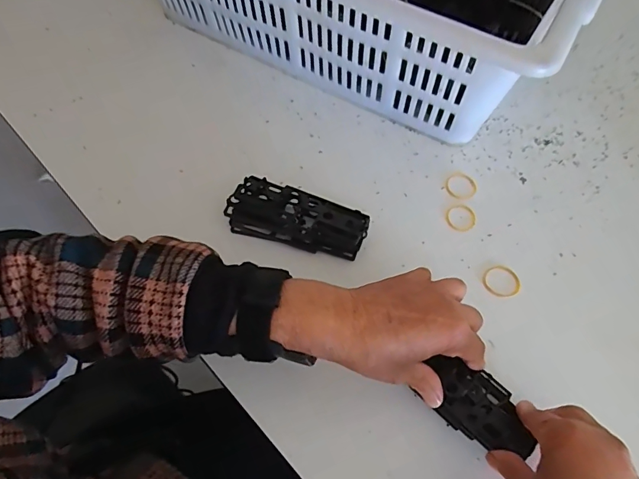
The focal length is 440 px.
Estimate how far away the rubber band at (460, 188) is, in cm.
44.4
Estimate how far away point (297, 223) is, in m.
0.395
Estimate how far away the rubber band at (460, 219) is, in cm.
42.8
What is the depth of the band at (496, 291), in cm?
39.7
